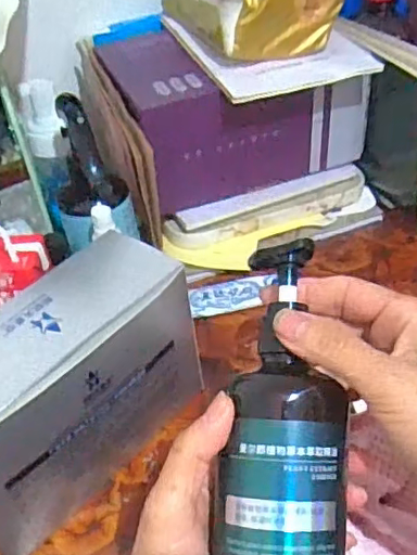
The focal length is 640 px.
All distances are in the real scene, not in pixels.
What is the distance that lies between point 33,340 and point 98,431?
0.069 m

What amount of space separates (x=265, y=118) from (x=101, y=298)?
257 millimetres

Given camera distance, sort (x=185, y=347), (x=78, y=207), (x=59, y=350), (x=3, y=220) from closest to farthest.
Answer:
(x=59, y=350) → (x=185, y=347) → (x=78, y=207) → (x=3, y=220)

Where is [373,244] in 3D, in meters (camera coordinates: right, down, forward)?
(0.149, -0.029, 0.585)

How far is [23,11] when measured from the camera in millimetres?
610

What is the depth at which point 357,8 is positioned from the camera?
0.655m

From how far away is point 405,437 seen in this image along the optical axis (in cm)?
24.8

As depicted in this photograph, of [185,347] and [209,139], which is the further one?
[209,139]

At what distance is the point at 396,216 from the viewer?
2.018 ft

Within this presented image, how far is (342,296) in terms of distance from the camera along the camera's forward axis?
0.308m

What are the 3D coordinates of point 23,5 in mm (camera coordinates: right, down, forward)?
(-165, -240, 609)

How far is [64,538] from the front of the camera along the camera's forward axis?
1.296ft

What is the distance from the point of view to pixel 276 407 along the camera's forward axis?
278 millimetres

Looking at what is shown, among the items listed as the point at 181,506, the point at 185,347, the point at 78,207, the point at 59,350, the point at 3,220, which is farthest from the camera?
the point at 3,220

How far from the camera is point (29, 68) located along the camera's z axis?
0.631m

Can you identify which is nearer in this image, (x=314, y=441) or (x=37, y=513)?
(x=314, y=441)

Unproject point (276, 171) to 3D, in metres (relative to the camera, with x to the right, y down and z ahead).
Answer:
(0.061, -0.094, 0.592)

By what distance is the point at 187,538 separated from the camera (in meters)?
0.267

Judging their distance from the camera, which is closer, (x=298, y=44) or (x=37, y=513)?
(x=37, y=513)

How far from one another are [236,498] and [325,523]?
4.0 cm

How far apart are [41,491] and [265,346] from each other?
0.169m

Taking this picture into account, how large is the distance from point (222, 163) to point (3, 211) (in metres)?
0.202

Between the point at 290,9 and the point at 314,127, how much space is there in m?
0.102
